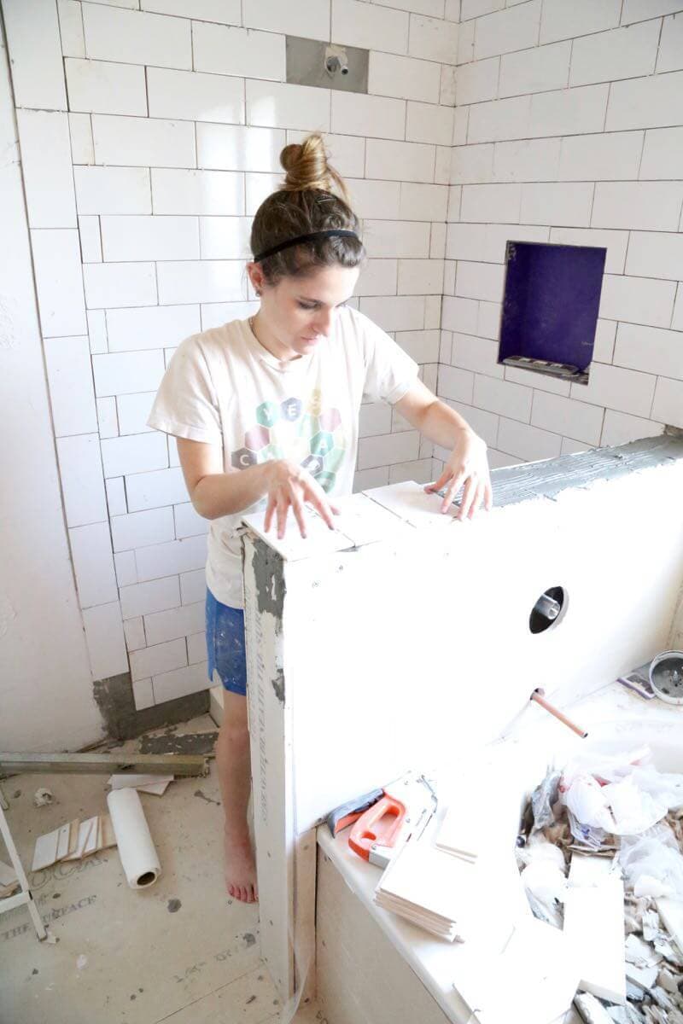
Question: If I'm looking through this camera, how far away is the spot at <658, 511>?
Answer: 1.85 m

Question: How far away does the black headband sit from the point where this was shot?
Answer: 1.48 m

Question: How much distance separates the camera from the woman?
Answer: 1.68 m

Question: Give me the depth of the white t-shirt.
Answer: 1.67 m

